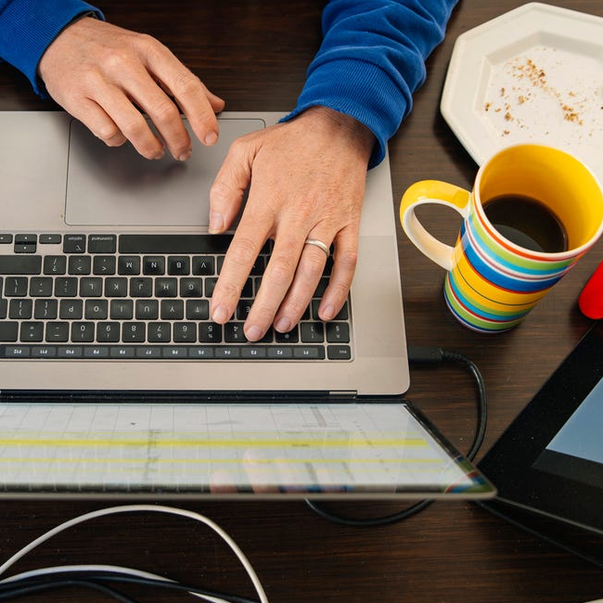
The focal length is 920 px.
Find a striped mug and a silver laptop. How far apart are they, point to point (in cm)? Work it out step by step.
Striped mug: at (510, 230), depth ≈ 62.0 cm
Silver laptop: at (137, 344), depth ≈ 63.3 cm
Difference across the image ≈ 26.4 cm
Depth difference = 63.3 − 62.0 = 1.3 cm
Distance = √(difference across the image² + depth difference²) = √(26.4² + 1.3²) = 26.4 cm
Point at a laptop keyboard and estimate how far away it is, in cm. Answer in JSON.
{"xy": [130, 301], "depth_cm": 64.6}
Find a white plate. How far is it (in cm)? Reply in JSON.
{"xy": [563, 93], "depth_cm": 73.4}
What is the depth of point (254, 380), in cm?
62.5
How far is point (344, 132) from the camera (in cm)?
69.6
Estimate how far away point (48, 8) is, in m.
0.72
